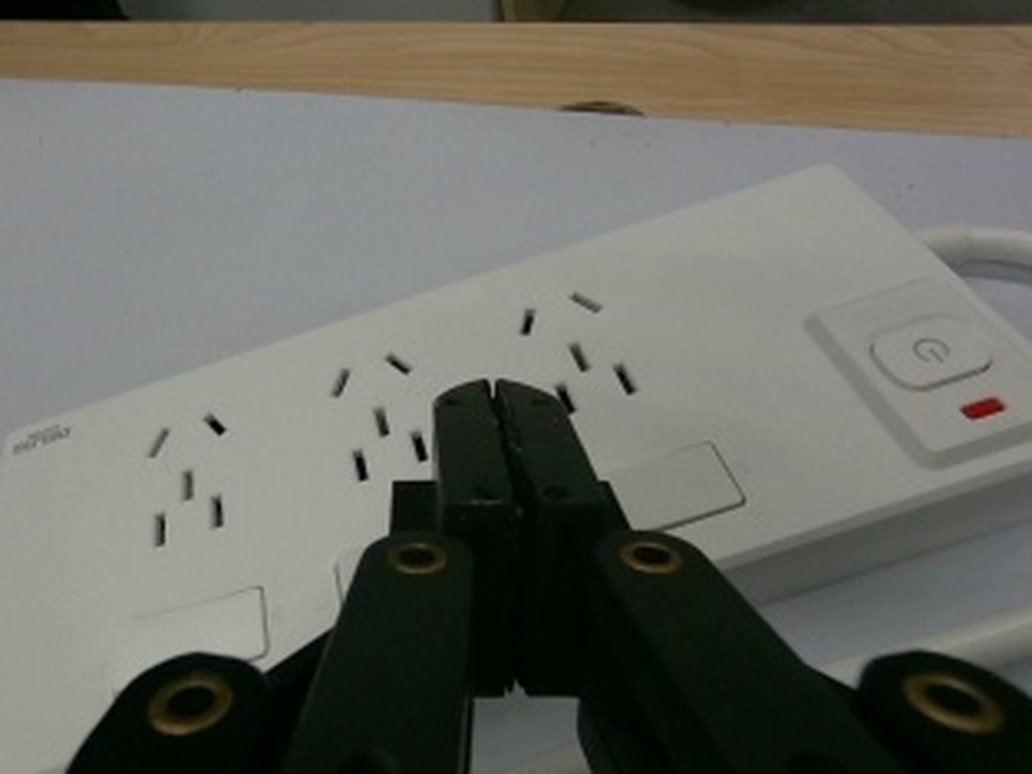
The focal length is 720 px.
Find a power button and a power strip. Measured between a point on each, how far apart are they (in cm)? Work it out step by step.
Power button: at (934, 354), depth ≈ 13.0 cm
Power strip: at (825, 419), depth ≈ 13.0 cm
Difference in the image plane ≈ 2.4 cm
Depth difference = 13.0 − 13.0 = 0.0 cm
Straight-line distance = √(difference in the image plane² + depth difference²) = √(2.4² + 0.0²) = 2.4 cm
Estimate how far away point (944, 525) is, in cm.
12.7
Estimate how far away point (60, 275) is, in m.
0.26
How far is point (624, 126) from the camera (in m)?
0.24
